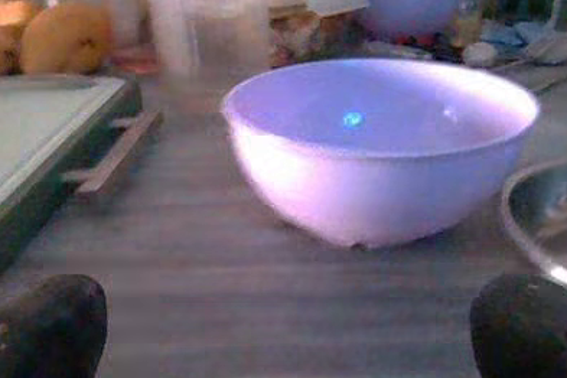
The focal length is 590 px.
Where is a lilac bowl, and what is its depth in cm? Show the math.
Pixel: (390, 179)
Endpoints: (235, 152), (520, 152)
Span in the image = 520 - 235 = 285 px
Physical span ~ 11.3 cm
Depth = focal length * physical span / span in the image = 590 * 11.3 / 285 = 23.4 cm
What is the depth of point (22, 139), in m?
0.38
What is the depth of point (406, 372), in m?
0.21
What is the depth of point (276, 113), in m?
0.30
